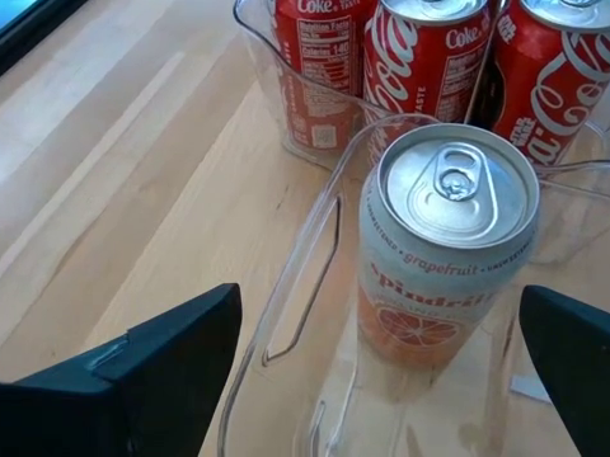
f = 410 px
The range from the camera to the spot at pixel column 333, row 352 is 23 cm.
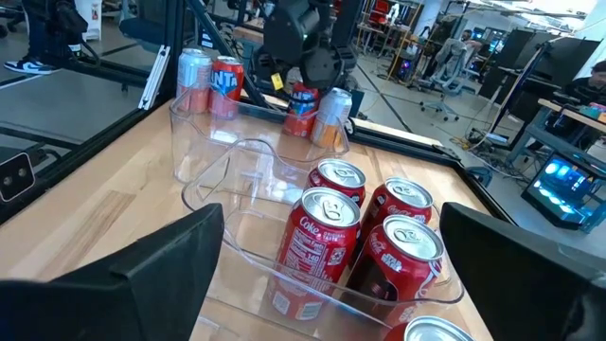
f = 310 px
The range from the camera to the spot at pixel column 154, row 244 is 8 cm.
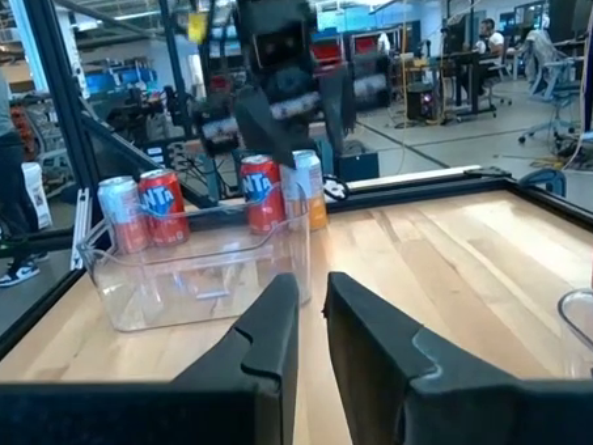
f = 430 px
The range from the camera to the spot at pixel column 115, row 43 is 359 cm.
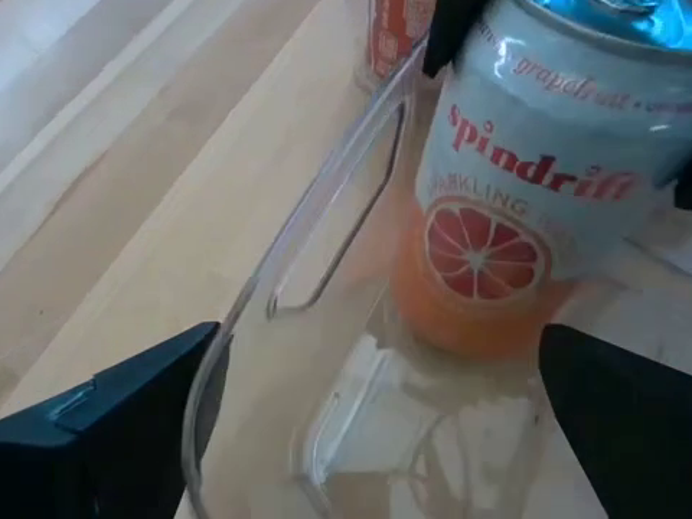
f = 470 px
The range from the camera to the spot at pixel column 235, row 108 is 27 cm.
